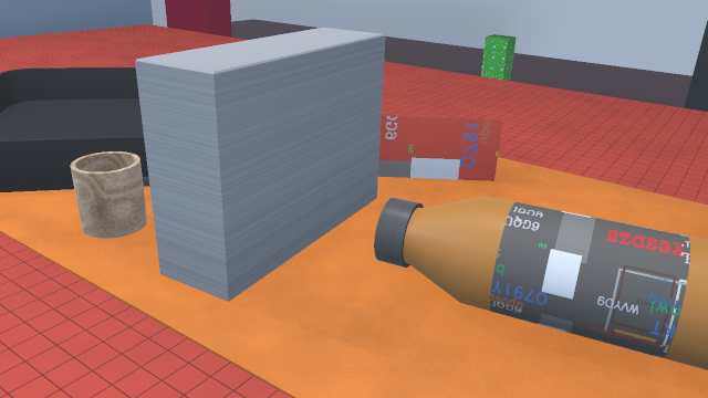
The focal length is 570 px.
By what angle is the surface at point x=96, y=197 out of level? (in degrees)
89 deg

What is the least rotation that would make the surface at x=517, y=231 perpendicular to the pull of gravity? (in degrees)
35 deg

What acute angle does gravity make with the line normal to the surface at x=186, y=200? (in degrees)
90 deg

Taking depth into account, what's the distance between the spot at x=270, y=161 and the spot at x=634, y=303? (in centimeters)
15.4 cm

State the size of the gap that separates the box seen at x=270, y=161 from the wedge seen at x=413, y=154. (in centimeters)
3.3 cm

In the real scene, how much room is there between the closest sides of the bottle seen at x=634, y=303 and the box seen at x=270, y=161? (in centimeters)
4.4 cm

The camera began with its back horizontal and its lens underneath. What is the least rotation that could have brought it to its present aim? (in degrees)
66 deg

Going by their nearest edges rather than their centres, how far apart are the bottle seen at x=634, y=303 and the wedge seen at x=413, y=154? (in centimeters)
11.4 cm

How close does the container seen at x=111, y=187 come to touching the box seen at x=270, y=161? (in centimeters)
4.4 cm

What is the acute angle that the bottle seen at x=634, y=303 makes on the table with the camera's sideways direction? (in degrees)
25 deg

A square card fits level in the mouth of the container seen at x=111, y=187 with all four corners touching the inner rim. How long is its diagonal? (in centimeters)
2.9 cm

